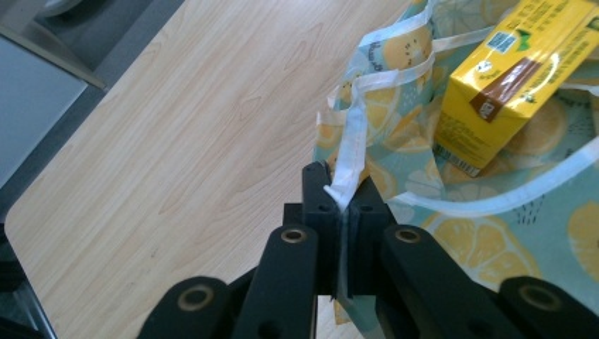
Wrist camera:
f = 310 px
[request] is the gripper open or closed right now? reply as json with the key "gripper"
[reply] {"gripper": "closed"}
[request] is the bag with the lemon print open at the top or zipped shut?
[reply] open at the top
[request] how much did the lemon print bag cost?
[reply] can't tell from the photo
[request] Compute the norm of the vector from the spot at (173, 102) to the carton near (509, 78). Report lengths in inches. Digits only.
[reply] 12.4
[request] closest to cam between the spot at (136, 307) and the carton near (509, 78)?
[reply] carton near (509, 78)
